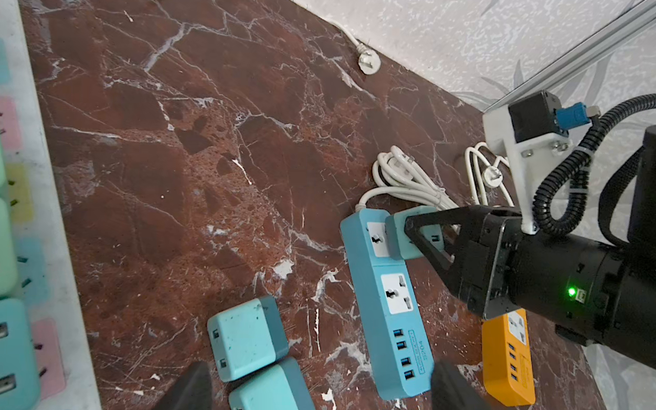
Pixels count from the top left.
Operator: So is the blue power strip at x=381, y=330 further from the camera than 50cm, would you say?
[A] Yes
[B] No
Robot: B
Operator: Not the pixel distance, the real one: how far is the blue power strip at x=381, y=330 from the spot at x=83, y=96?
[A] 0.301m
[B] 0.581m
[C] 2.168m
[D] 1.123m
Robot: A
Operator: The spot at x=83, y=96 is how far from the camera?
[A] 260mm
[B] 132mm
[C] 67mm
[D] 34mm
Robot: A
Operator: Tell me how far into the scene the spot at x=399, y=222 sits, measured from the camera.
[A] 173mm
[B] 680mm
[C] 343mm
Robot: C
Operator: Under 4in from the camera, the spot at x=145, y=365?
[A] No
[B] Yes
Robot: A
